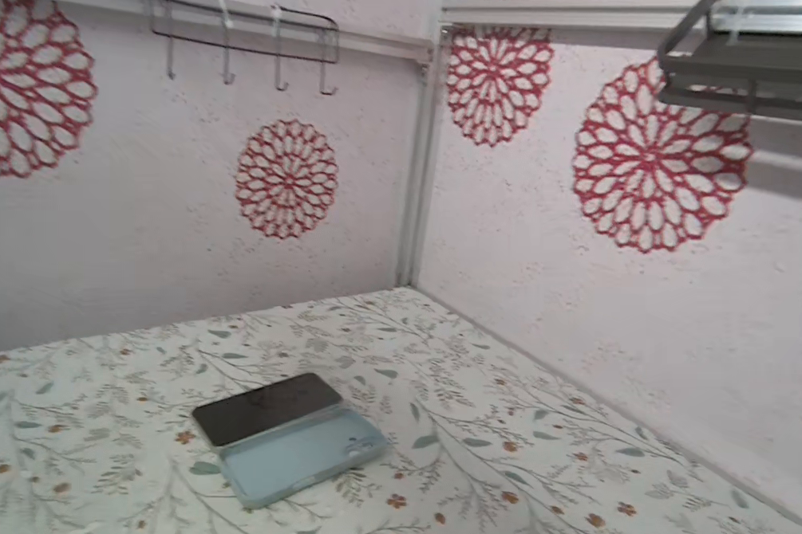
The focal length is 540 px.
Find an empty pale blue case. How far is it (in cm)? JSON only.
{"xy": [295, 457], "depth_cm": 49.8}
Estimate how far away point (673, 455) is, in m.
0.58
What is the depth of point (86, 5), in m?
0.59
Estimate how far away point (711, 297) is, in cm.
59.3
